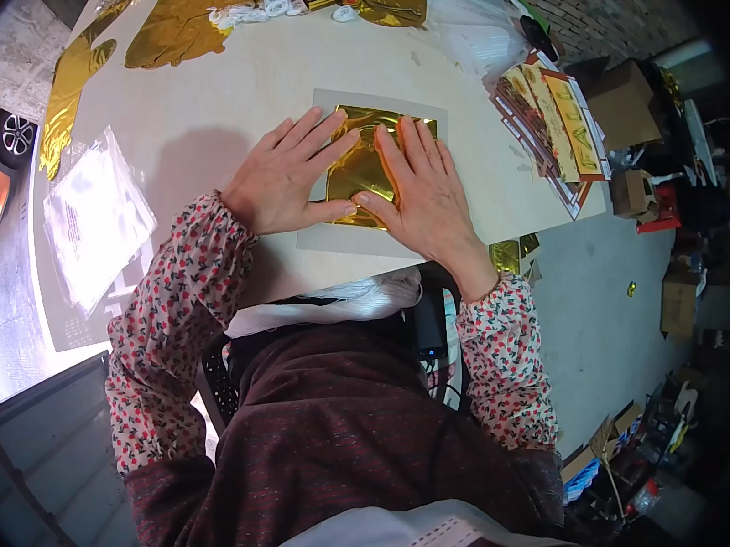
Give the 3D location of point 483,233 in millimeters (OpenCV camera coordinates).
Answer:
(145, -48, 319)

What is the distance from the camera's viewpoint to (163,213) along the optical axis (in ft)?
0.848

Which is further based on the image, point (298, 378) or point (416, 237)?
point (298, 378)

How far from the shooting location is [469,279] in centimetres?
27.4

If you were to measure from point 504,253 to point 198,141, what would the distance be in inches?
34.90

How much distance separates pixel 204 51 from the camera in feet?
0.809

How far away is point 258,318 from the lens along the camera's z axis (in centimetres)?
46.7

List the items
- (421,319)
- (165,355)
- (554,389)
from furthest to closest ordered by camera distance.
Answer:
(554,389) > (421,319) > (165,355)

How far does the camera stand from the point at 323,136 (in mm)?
271

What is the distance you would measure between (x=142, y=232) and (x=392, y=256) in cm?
29.9

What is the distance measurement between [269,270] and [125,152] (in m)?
0.266

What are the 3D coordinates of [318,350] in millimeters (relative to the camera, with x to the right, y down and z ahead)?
(-72, 120, 423)

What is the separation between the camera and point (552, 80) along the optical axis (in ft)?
0.963

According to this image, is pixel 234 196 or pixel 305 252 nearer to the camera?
pixel 234 196

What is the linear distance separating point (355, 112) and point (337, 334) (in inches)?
13.07

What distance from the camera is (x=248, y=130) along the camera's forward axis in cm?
26.9

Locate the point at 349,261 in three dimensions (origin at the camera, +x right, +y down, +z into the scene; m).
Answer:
(-0.016, -0.013, 0.300)

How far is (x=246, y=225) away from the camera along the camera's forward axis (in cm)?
23.0

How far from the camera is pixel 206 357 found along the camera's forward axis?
43.0 cm

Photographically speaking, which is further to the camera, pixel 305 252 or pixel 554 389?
pixel 554 389

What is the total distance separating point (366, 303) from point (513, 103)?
15.50 inches

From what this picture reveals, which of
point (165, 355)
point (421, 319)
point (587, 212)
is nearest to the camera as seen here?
point (165, 355)

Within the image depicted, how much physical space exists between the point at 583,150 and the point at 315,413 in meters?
0.523
